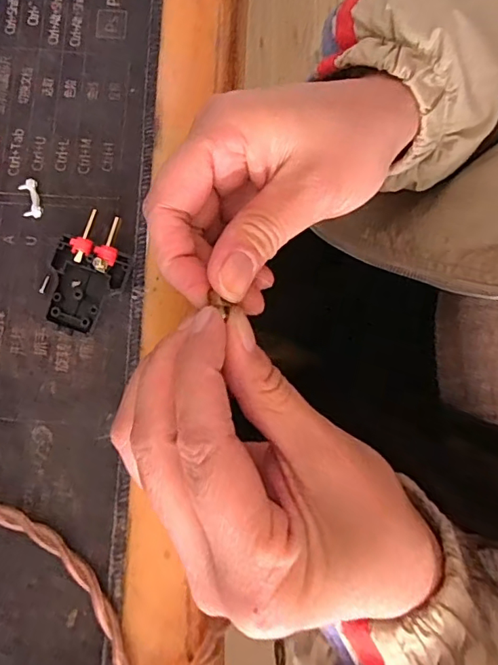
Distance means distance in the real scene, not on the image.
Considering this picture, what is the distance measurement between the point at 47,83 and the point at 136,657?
0.28 metres

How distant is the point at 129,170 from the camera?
0.24 meters

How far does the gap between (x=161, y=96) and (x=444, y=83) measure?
0.14m

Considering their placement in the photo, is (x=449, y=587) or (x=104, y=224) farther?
(x=104, y=224)

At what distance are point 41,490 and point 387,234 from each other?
240 millimetres

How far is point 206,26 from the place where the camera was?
0.819 feet

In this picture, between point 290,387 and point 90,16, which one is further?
point 90,16

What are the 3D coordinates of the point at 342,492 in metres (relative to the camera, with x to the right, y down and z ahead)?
(0.028, 0.047, 0.189)

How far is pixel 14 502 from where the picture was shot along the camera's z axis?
237mm

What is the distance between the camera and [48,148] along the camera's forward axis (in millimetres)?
234

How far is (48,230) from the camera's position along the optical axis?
0.24 meters

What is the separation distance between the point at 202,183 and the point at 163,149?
3.46 inches

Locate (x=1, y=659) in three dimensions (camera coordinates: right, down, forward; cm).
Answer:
(-11.1, 13.6, 24.1)

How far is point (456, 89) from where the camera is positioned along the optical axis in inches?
8.45

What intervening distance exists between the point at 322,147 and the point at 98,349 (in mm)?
143

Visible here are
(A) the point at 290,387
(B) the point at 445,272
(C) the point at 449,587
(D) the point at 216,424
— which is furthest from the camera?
(B) the point at 445,272

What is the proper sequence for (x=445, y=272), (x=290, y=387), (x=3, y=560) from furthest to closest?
(x=445, y=272), (x=3, y=560), (x=290, y=387)

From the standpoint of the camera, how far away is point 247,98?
6.95 inches

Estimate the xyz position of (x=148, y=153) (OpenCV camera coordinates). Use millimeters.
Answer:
(-54, -96, 245)

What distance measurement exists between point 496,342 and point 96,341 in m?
0.20

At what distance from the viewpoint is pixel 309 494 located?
0.611ft

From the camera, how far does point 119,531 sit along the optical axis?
0.25 m

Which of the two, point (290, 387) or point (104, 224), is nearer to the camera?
point (290, 387)
